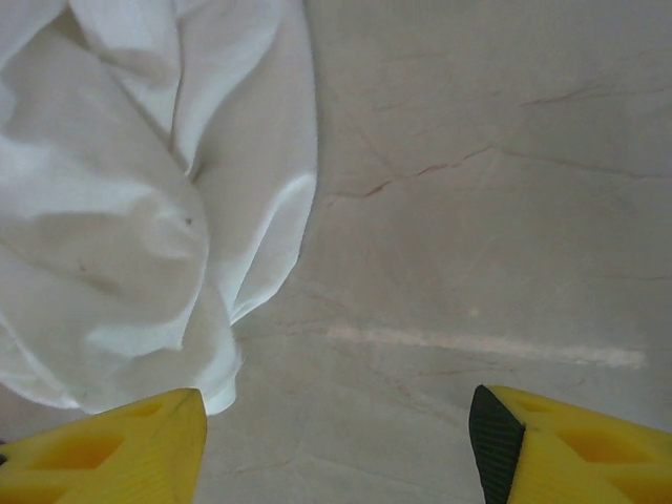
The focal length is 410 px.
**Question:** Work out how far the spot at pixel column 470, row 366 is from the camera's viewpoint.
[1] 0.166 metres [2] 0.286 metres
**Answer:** [1] 0.166 metres

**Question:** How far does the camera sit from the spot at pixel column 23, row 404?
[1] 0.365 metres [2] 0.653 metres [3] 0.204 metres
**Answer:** [1] 0.365 metres

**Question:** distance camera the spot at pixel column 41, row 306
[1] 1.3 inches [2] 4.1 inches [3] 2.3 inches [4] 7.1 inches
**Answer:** [4] 7.1 inches

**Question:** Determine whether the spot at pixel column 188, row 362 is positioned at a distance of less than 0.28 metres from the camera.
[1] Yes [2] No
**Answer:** [1] Yes

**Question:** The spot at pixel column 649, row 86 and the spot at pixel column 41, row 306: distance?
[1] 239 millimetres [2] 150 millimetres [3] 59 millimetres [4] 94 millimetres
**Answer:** [1] 239 millimetres

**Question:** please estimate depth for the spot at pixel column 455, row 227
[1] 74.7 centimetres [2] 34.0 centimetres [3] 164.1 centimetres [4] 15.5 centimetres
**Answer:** [4] 15.5 centimetres

